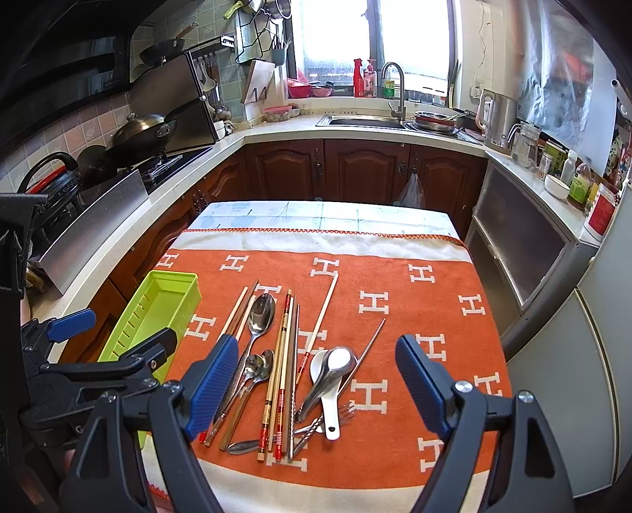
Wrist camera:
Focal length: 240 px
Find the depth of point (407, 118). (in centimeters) 114.6
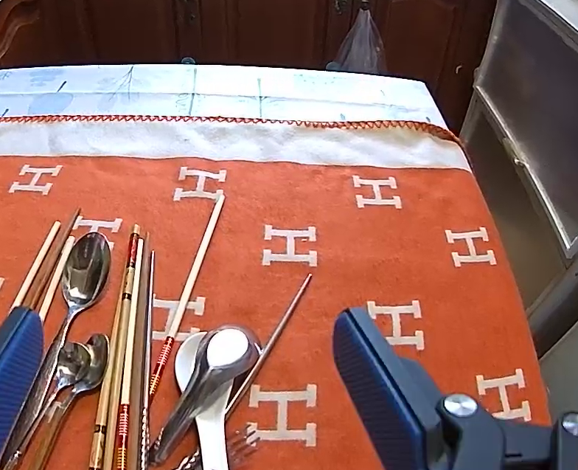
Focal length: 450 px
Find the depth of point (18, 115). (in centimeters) 48.8
